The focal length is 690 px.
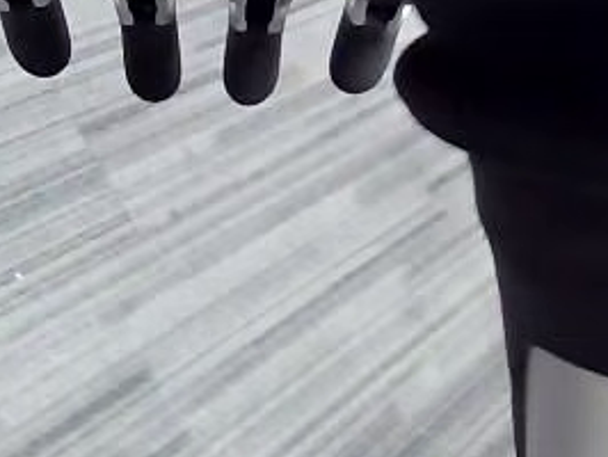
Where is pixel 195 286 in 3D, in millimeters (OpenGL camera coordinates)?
(-102, -54, -649)

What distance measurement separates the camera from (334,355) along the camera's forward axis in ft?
2.301

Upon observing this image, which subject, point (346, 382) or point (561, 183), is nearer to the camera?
point (561, 183)

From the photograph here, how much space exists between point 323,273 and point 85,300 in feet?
0.786

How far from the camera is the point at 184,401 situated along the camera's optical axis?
0.621 metres

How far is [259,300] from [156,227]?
122 millimetres

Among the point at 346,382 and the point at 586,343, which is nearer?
the point at 586,343

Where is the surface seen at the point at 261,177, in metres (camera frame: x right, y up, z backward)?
(-0.044, 0.054, -0.707)

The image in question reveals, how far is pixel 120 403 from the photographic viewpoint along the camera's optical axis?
0.595 metres

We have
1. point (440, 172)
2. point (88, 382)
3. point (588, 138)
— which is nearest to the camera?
point (588, 138)

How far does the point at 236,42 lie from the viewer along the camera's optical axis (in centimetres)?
17.4

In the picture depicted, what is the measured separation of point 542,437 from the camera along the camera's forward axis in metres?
0.085

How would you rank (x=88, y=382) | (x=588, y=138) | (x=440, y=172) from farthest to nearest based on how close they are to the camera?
(x=440, y=172)
(x=88, y=382)
(x=588, y=138)

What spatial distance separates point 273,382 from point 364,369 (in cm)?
10.3

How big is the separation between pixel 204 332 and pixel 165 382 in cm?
5.7

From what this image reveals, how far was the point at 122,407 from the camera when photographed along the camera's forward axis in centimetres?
59.5

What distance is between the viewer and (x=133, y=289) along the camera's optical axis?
62.1cm

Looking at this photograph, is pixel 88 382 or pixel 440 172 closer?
pixel 88 382

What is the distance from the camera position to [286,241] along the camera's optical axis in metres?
0.705

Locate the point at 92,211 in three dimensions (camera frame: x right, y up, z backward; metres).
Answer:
(-0.191, 0.016, -0.618)

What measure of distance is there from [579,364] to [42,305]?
569 mm

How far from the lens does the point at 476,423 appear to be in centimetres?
76.2

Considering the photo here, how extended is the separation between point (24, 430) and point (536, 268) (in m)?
0.568
